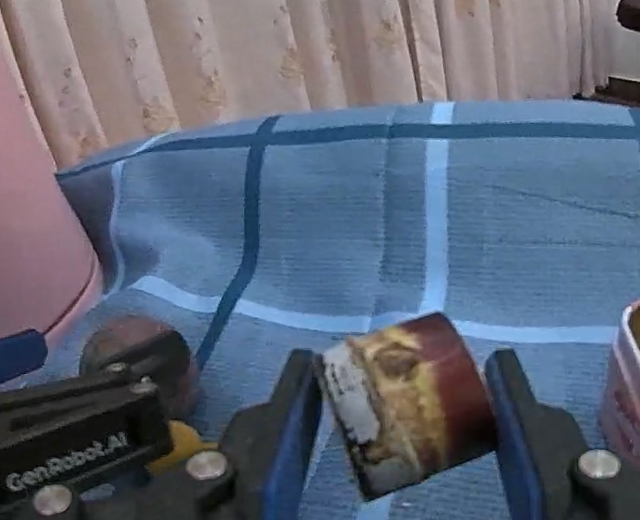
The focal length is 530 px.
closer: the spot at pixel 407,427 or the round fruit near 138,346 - The spot at pixel 407,427
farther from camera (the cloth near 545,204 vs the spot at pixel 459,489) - The cloth near 545,204
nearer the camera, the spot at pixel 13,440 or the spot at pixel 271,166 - The spot at pixel 13,440
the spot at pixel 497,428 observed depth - 9.7cm
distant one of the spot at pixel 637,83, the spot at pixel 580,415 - The spot at pixel 637,83
